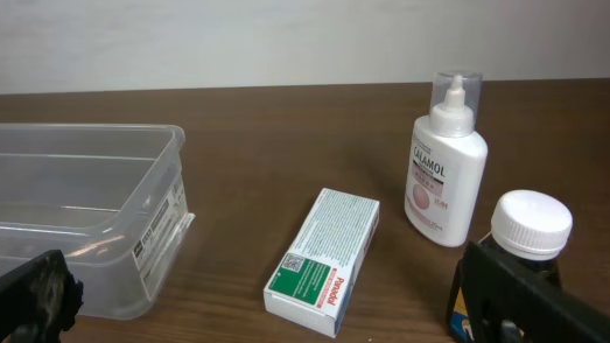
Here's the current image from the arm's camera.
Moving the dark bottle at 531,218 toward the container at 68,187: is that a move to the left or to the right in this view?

left

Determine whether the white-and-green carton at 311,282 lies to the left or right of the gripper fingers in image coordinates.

right

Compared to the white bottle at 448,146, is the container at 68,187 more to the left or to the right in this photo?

left

